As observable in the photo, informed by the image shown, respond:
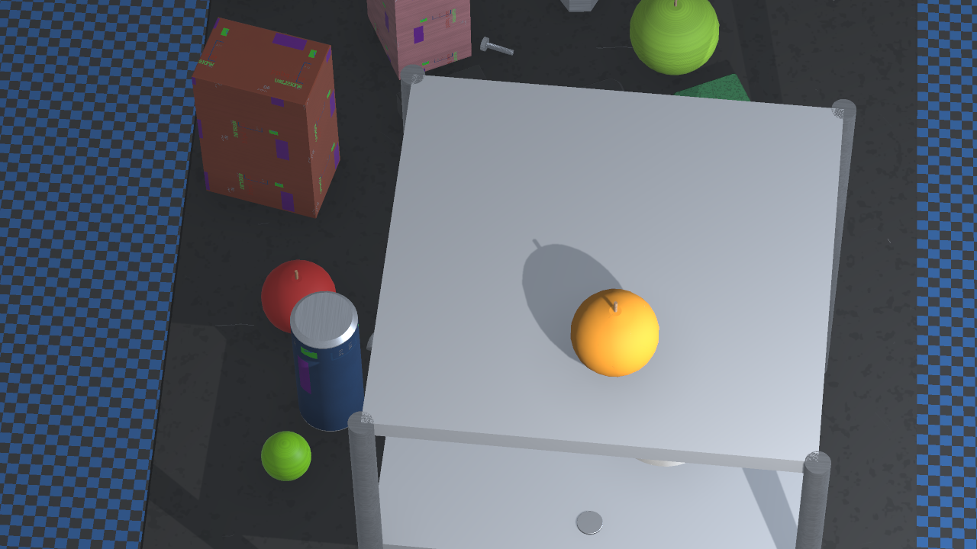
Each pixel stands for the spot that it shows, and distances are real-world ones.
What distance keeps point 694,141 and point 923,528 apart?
106.1 centimetres

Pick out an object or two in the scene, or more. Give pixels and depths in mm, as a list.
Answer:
- box [266, 117]: 3125 mm
- coin [589, 522]: 2850 mm

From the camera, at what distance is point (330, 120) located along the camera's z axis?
3.19 meters

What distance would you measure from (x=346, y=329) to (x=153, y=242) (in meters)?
1.01

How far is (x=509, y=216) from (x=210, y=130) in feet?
1.48

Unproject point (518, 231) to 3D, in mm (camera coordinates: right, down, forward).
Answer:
(22, -31, 2787)

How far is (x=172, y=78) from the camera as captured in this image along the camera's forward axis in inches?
161.61

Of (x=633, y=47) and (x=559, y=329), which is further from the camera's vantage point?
(x=633, y=47)

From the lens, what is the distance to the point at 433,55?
3.30m

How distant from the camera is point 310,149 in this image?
3.15 m

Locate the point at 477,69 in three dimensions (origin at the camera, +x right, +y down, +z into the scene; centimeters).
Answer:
(-0.9, -17.3, 327.9)

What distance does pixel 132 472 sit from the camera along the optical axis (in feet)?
12.60

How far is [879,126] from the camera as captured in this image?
3.27 meters

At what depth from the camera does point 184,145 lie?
405.7 cm

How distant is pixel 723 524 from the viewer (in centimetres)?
285.0

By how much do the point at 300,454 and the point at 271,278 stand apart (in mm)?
159

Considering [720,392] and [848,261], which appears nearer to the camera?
[720,392]

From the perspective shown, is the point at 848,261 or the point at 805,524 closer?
the point at 805,524
